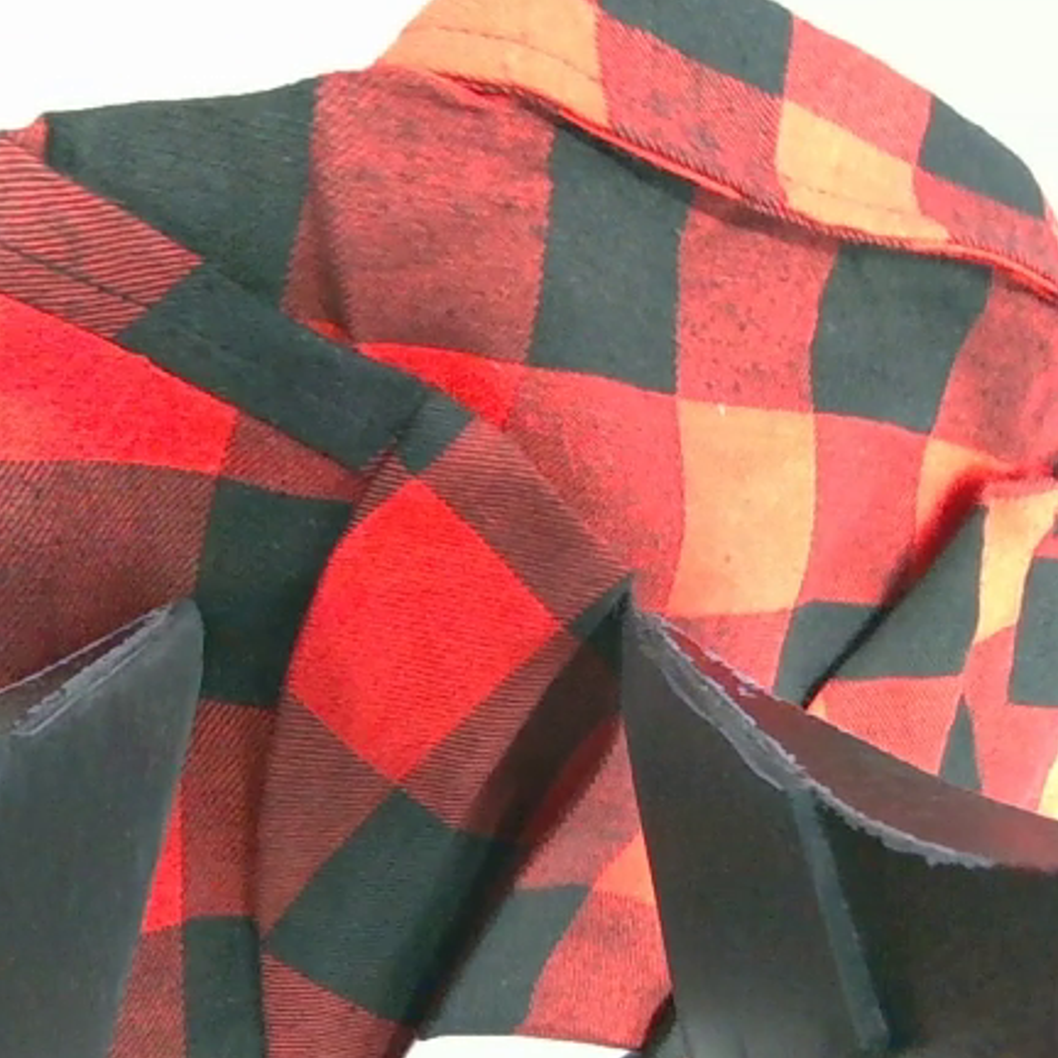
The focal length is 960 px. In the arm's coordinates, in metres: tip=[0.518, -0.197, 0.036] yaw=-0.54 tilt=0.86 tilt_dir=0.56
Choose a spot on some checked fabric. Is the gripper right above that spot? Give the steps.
Checked fabric: at (557, 312)
Going straight down, the gripper lands at: (384, 619)
Gap right in the image ~ 0.028 m
Gap up in the image ~ 0.050 m
Image right, in the arm's axes = (cos(yaw), sin(yaw)) = (cos(-0.54), sin(-0.54)) = (0.858, -0.514)
Image up, in the arm's axes = (-sin(yaw), cos(yaw)) = (0.514, 0.858)
Move = gap right * image right + gap up * image up = 0.028 * (0.858, -0.514) + 0.050 * (0.514, 0.858) = (0.050, 0.029) m
Target = tip + move = (0.518, -0.197) + (0.050, 0.029) = (0.568, -0.168) m
Distance to move = sqrt(0.050**2 + 0.029**2) = 0.058 m
Lined up (within 0.02 m)? 0.058 >= 0.02, so no
